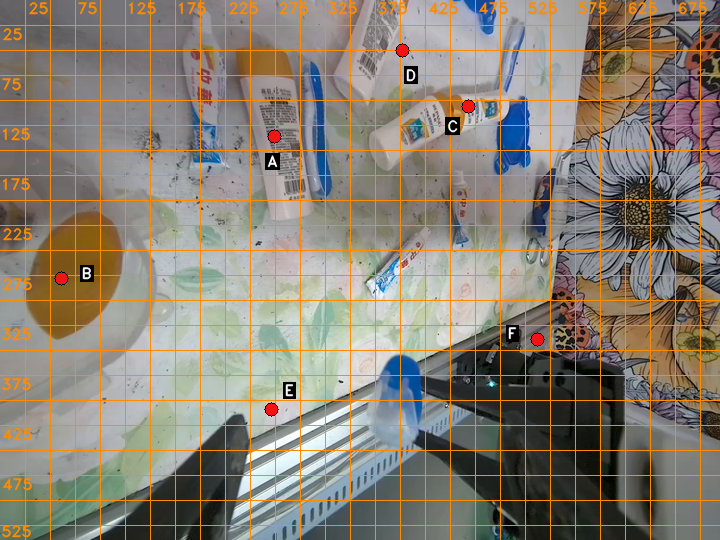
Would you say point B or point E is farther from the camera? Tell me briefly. Point E sits farther back.
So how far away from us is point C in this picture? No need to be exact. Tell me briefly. 0.36 metres or so.
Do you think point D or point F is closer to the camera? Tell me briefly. Point D is nearer.
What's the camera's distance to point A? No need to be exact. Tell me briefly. I'd estimate 0.23 metres.
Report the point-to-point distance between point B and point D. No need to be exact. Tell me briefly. 0.34 metres or so.
